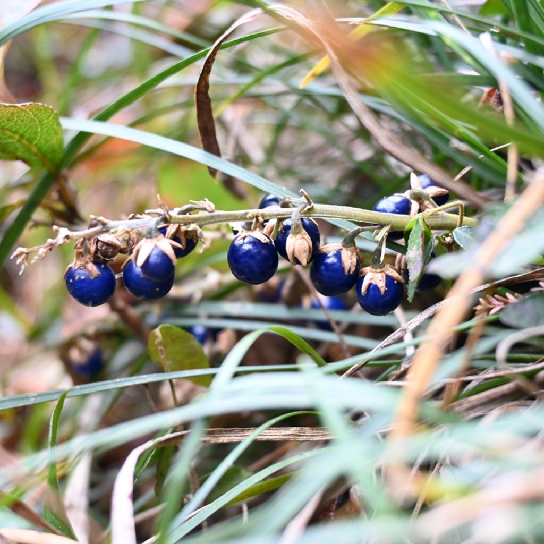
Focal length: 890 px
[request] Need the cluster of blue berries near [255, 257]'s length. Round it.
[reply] approximately 0.06 m
